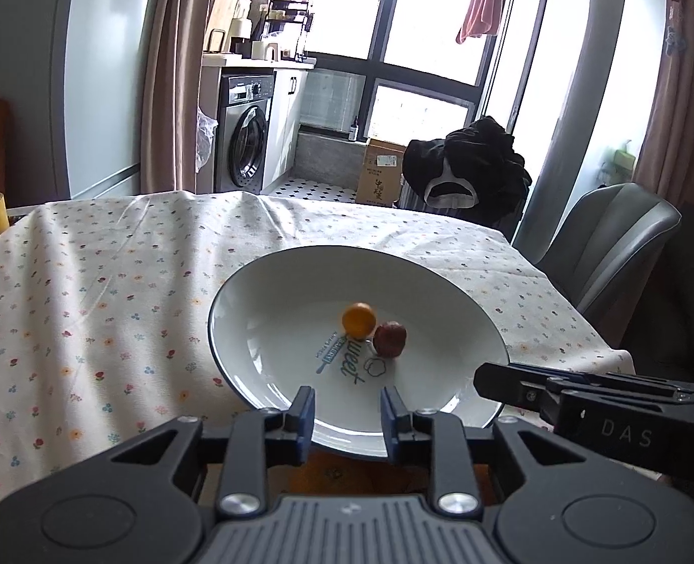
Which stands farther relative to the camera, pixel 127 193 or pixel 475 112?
pixel 475 112

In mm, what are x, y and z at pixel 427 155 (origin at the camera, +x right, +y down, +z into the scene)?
(265, -423, 1175)

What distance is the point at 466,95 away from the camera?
7.817ft

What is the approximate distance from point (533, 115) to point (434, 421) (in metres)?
1.86

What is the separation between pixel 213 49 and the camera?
1.34 m

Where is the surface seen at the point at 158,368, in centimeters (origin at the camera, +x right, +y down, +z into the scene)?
(-12.6, 5.6, 22.1)

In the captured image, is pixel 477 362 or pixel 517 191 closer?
pixel 477 362

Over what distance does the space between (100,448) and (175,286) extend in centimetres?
16.2

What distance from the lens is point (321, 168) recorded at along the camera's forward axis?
108.55 inches

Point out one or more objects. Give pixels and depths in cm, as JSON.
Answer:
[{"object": "floral cloth", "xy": [78, 298], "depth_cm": 25.4}, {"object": "dark red fruit", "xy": [390, 339], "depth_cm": 25.7}]

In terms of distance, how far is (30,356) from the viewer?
0.639ft

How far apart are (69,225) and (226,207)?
0.20 meters

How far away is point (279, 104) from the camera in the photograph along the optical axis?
81.25 inches

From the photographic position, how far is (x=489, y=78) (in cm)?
219.1

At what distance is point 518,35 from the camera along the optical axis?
5.712ft

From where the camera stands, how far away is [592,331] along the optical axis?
1.206ft

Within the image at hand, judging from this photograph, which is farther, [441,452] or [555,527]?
[441,452]

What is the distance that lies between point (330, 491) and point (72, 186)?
96.1 centimetres
